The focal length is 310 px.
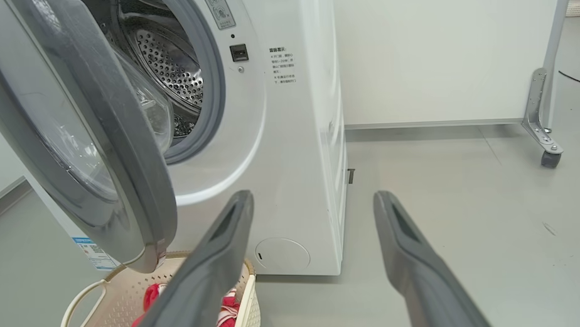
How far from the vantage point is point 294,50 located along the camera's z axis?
36.6 cm

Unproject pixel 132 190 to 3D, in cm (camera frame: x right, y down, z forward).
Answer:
(-12.7, 2.1, 25.2)

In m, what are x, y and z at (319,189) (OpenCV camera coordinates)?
(0.044, 0.040, 0.471)

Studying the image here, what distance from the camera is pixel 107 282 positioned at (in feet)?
1.73

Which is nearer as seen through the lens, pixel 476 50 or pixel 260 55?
pixel 260 55

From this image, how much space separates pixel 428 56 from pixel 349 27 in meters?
0.23

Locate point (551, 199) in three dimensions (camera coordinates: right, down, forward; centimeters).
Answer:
(61.3, 8.3, 69.8)

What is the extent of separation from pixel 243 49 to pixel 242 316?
13.51 inches

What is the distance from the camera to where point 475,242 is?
632mm

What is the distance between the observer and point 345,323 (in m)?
0.53

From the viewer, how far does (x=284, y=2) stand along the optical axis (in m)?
0.34

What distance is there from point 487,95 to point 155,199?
37.20 inches

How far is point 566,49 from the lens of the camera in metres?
1.52

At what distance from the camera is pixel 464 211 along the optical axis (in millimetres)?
714

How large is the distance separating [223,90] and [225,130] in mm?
62

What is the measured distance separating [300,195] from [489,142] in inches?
30.15

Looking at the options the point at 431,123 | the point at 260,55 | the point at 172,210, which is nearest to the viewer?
the point at 172,210

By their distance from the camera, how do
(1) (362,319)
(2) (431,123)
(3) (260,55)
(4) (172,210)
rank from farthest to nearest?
1. (2) (431,123)
2. (1) (362,319)
3. (3) (260,55)
4. (4) (172,210)

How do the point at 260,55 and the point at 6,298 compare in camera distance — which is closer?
the point at 260,55

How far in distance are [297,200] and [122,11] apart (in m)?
0.61

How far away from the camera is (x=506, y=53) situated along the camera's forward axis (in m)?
0.80

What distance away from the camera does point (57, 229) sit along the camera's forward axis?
3.103 ft

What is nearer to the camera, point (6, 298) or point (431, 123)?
point (6, 298)
